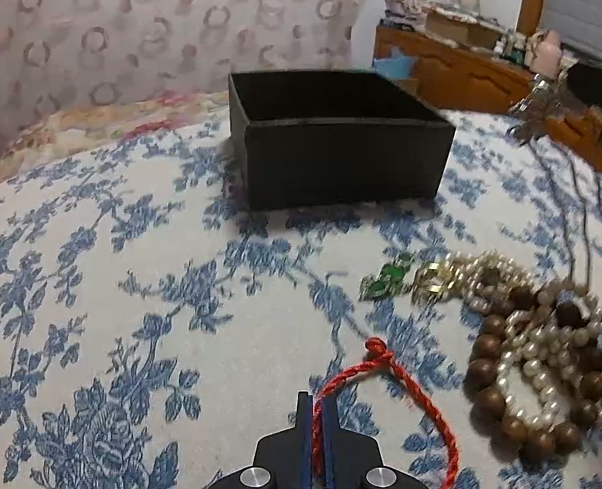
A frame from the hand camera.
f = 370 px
Is the surface at <356, 26> or the open black box at <336, 154> the nearer one?
Answer:
the open black box at <336, 154>
Check whether the camera can see a green pendant.
Answer:
yes
How far from the camera would you say the surface at <396, 62> is?
Answer:
177.6 cm
Could you estimate how far the blue-flowered cloth at <88, 323> is from the camera?
Answer:
15.3 cm
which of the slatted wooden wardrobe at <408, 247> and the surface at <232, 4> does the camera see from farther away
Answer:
I don't see a slatted wooden wardrobe.
